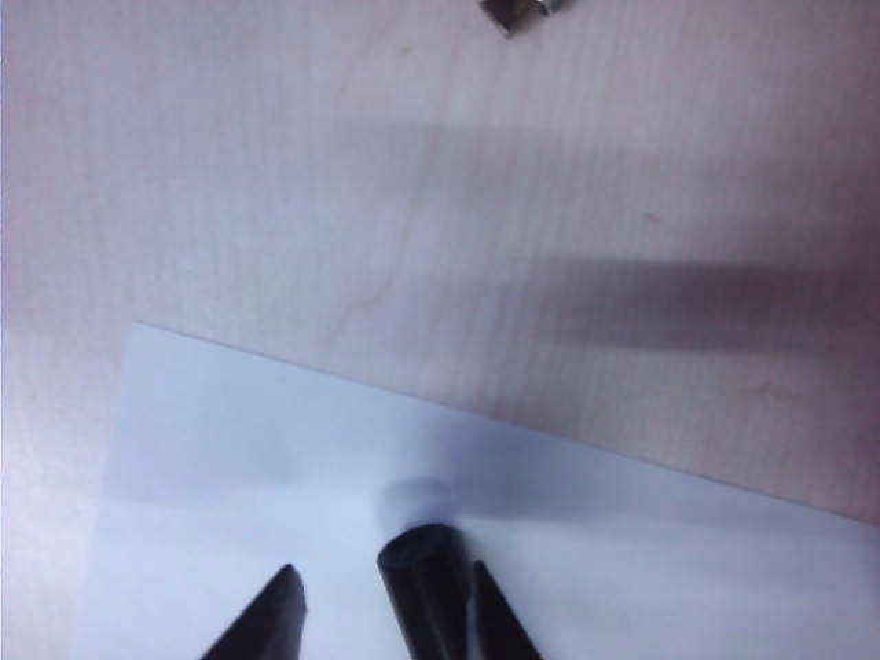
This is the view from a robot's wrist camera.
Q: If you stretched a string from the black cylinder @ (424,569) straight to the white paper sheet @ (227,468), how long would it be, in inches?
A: 1.7
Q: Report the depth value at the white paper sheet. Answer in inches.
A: 4.9
